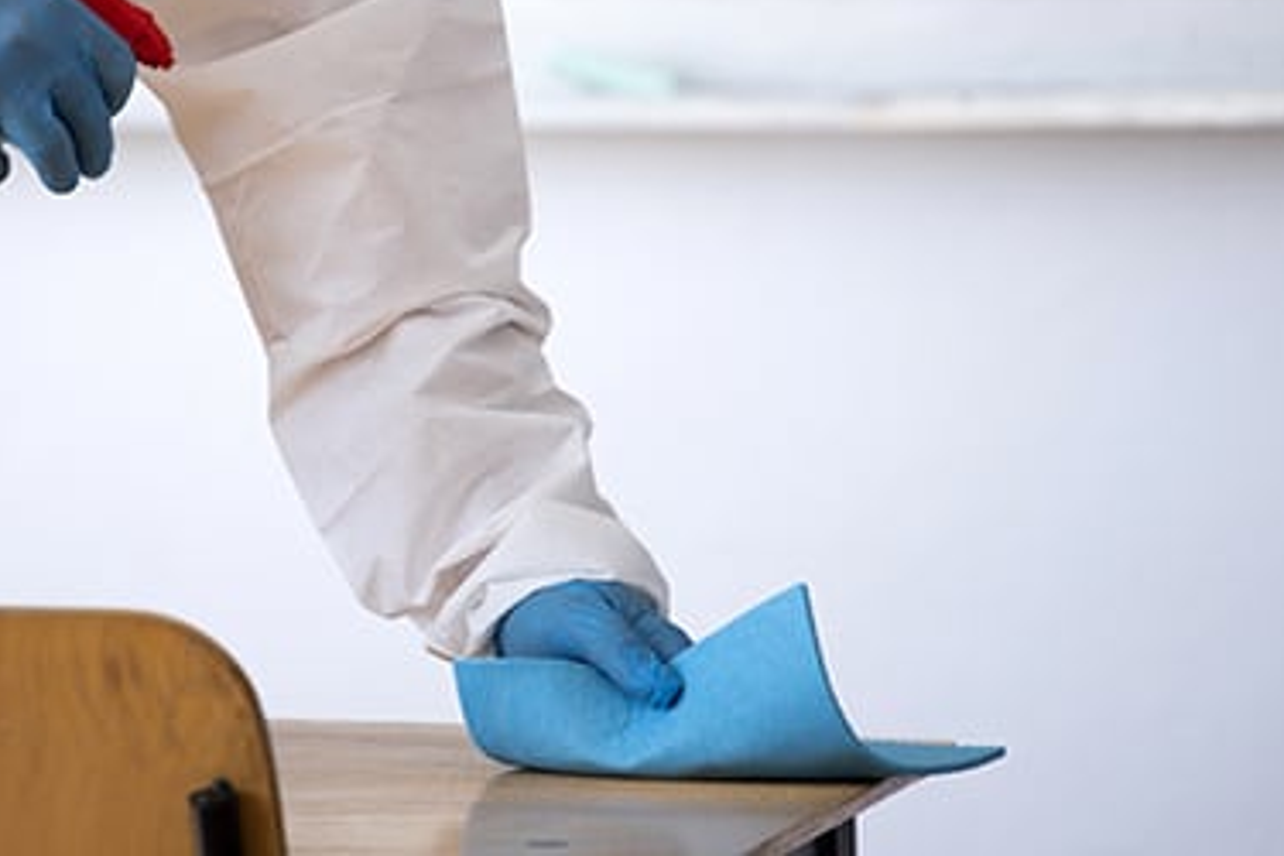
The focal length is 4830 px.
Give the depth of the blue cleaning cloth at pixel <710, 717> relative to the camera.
2.48 m
